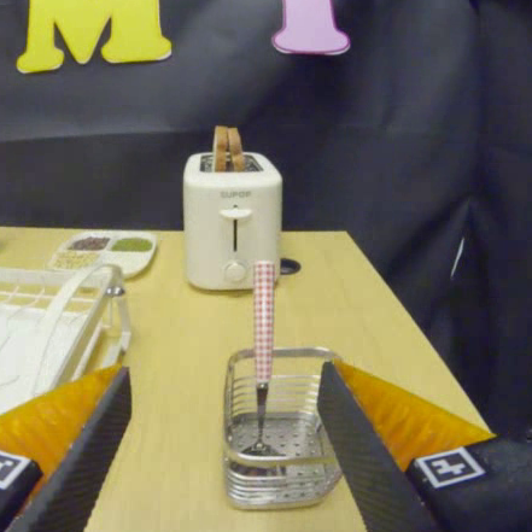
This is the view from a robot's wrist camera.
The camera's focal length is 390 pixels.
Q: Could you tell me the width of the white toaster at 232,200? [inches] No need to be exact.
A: Something like 5 inches.
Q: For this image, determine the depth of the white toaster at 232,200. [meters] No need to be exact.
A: I'd estimate 0.45 meters.
